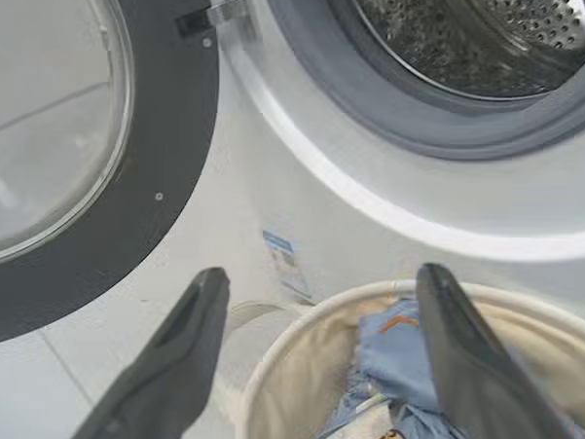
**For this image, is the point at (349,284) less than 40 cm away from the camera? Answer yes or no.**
no

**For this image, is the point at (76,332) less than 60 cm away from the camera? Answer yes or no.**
no

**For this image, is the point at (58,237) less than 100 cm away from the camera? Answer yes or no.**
yes

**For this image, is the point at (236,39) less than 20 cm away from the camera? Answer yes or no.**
no

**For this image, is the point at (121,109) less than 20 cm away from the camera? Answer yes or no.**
no

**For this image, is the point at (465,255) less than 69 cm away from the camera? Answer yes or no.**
yes

